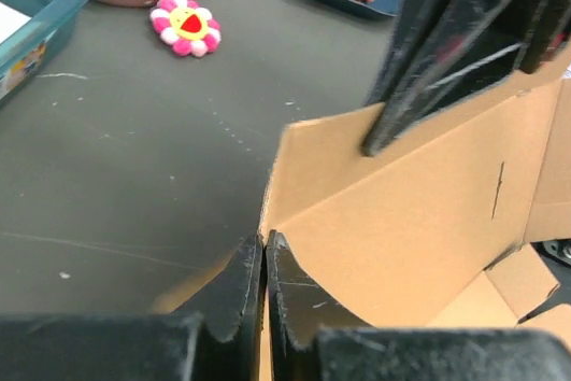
Query: Compared with the cardboard @ (398,231), which side is the flower toy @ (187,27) on in the image, left or right?
Result: Left
Query: Is the flower toy wider than 4 cm across?
Result: Yes
Query: Toward the flower toy in the image: is the cardboard @ (398,231) moved up or down?
Result: Up
Query: With the camera as the reference point, is the cardboard @ (398,231) farther or closer than the flower toy?
Result: Closer
